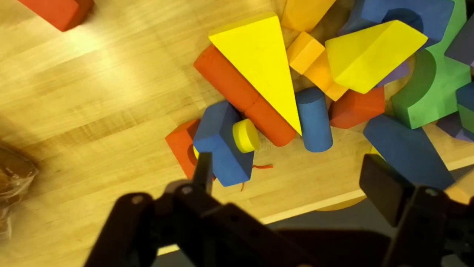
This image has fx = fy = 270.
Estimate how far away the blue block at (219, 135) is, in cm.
33.8
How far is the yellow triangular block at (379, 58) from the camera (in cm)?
25.9
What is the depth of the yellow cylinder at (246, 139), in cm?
32.2
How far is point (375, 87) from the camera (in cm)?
28.4
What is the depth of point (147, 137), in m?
0.386
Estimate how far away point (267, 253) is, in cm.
7.2
